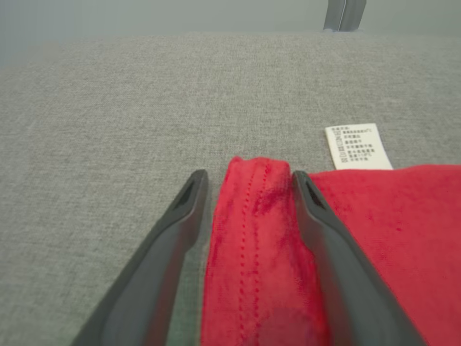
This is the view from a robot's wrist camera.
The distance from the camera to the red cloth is 0.09 metres.
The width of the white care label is 0.03 metres.
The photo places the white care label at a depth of 0.12 metres.
